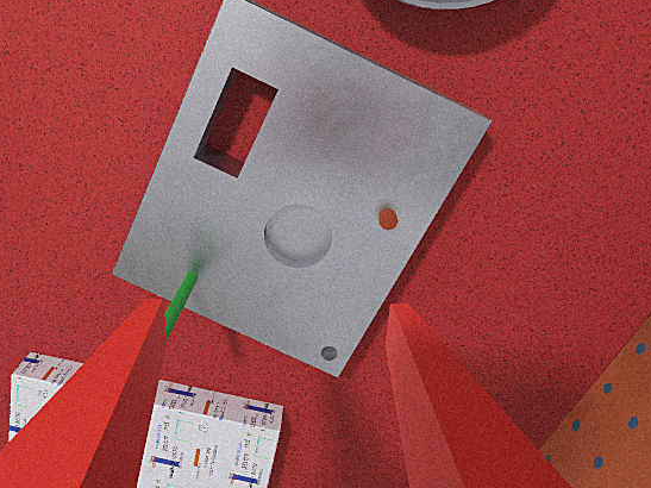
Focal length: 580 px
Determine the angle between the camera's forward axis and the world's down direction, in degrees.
22°
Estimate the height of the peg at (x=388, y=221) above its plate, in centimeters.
0.7 centimeters
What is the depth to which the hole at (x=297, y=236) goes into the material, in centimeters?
0.9 centimeters
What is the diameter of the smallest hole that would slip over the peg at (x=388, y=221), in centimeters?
0.9 centimeters
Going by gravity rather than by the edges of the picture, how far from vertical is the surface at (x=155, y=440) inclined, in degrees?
90°
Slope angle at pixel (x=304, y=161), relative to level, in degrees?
0°
